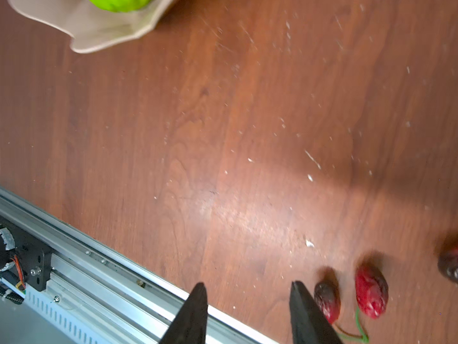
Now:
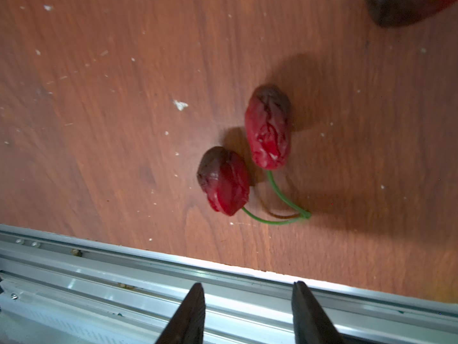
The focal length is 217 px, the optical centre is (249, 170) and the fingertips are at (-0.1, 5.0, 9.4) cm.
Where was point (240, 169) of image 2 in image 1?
[339, 300]
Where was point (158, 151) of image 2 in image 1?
[277, 258]
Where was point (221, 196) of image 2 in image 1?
[331, 316]
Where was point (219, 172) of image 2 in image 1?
[333, 301]
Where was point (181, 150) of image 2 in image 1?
[295, 266]
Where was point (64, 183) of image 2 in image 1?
[186, 241]
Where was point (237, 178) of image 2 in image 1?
[338, 306]
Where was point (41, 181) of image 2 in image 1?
[164, 231]
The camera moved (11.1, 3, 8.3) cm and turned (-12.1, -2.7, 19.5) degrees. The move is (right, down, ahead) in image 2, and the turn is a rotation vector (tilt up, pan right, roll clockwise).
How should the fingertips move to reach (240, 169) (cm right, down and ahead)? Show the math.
Match in image 1: (339, 300)
Lens distortion: small
Without the rotation = (339, 300) rotated by (12.1, 2.7, -19.5) degrees = (372, 211)
Parallax in x = 372 - 240 = 132 px
Pixels from centre = 372 - 249 = 123 px
Depth = (focal length * move right - pixels from centre * move ahead) / parallax = (217 * 11.1 - 123 * 8.3) / 132 = (2408.7 - 1020.9) / 132 = 1387.8 / 132 = 10.5 cm
Right of the camera = (x - centre x) * depth / focal length = (240 - 249) * 10.5 / 217 = -0.4 cm
Down from the camera = (y - centre y) * depth / focal length = (169 - 170) * 10.5 / 217 = 0.0 cm
Offset = (right, down, depth) - fingertips = (-0.4, 0.0, 10.5) - (-0.1, 5.0, 9.4) = (-0.3, -5.0, 1.1) cm
Between the fingers? no
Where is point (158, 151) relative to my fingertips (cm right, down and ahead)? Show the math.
Match in image 1: (277, 258)
Lens distortion: small
Without the rotation = (277, 258) rotated by (12.1, 2.7, -19.5) degrees = (305, 194)
Parallax in x = 305 - 158 = 147 px
Pixels from centre = 305 - 249 = 56 px
Depth = (focal length * move right - pixels from centre * move ahead) / parallax = (217 * 11.1 - 56 * 8.3) / 147 = (2408.7 - 464.8) / 147 = 1943.9 / 147 = 13.2 cm
Right of the camera = (x - centre x) * depth / focal length = (158 - 249) * 13.2 / 217 = -5.5 cm
Down from the camera = (y - centre y) * depth / focal length = (151 - 170) * 13.2 / 217 = -1.2 cm
Offset = (right, down, depth) - fingertips = (-5.5, -1.2, 13.2) - (-0.1, 5.0, 9.4) = (-5.4, -6.2, 3.8) cm
Between the fingers? no
